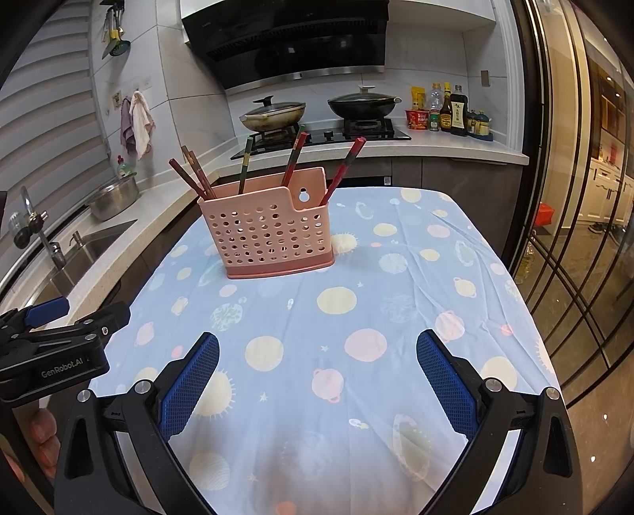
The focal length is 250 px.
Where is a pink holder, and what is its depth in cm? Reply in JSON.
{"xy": [272, 229], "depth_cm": 34.3}
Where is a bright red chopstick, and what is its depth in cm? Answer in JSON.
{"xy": [359, 142], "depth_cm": 24.8}
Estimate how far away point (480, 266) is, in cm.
34.3
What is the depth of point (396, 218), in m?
0.483
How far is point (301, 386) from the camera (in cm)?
24.3
